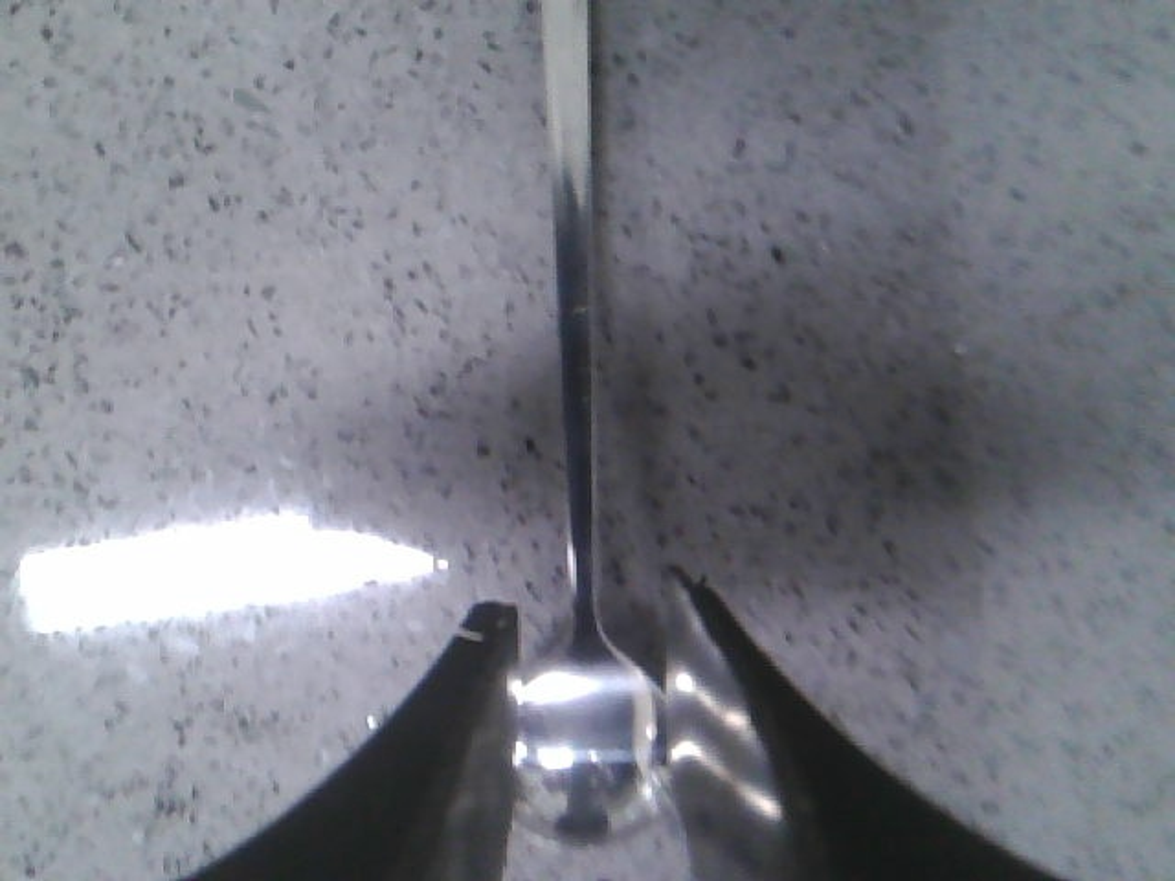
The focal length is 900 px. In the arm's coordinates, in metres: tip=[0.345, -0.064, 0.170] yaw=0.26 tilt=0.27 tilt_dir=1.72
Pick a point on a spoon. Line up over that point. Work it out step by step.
Spoon: pixel (590, 707)
Where the gripper would land: (592, 555)
Error right in the image ≈ -0.001 m
Error up in the image ≈ -0.029 m
Image right, in the arm's axes = (cos(yaw), sin(yaw)) = (cos(0.26), sin(0.26)) = (0.966, 0.257)
Image up, in the arm's axes = (-sin(yaw), cos(yaw)) = (-0.257, 0.966)
Move = error right × image right + error up × image up = -0.001 × (0.966, 0.257) + (-0.029) × (-0.257, 0.966) = (0.006, -0.028) m
Goal = tip + move = (0.345, -0.064) + (0.006, -0.028) = (0.351, -0.092) m
Distance to move = √(0.006² + (-0.028)²) = 0.029 m
Already lined up (within 0.02 m)? 0.029 ≥ 0.02, so no
